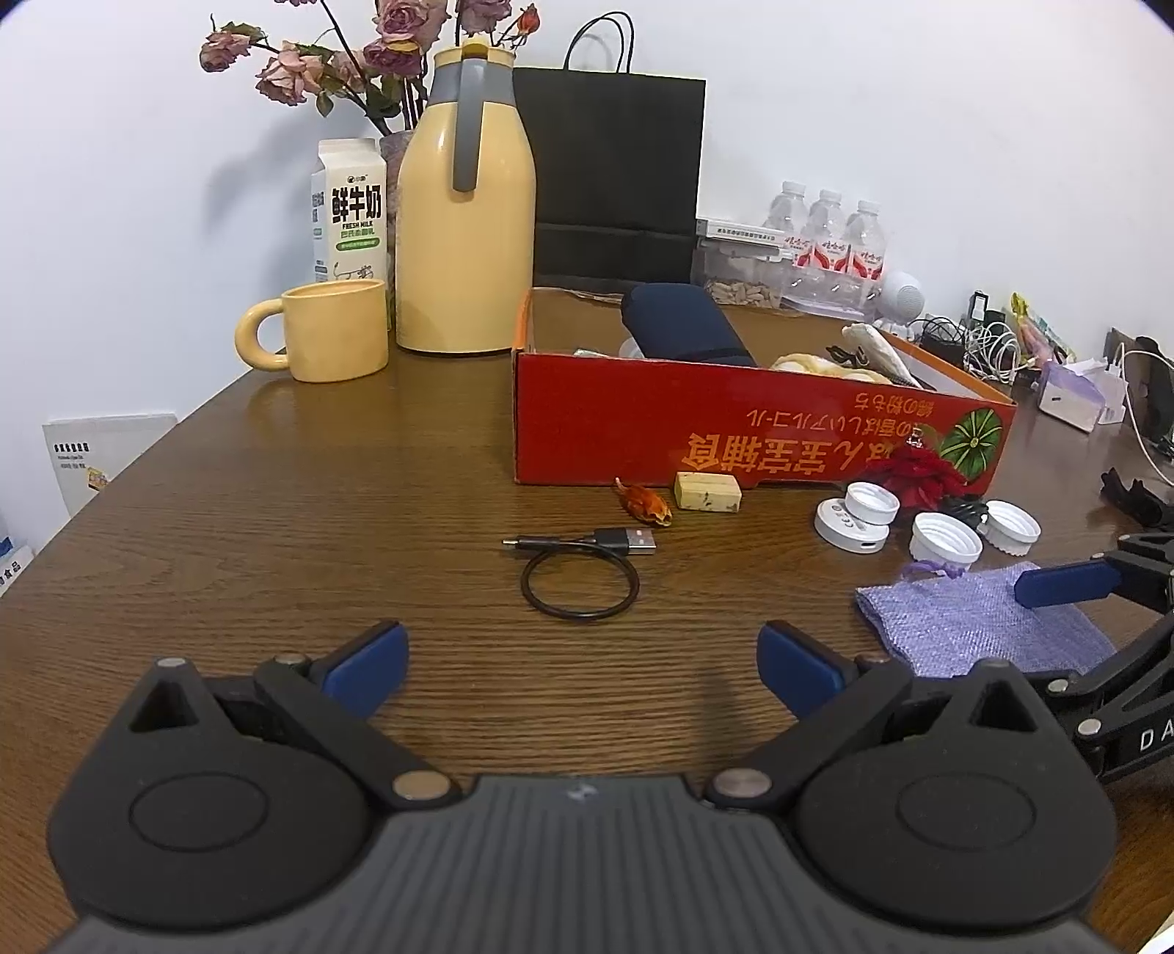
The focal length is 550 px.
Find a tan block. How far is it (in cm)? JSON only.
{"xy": [706, 489], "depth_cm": 26.7}
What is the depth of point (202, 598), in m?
0.184
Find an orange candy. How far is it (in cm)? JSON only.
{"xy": [646, 503], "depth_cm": 25.5}
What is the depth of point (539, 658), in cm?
18.0
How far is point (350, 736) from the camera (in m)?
0.068
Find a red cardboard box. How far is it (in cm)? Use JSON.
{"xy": [734, 434], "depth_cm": 27.3}
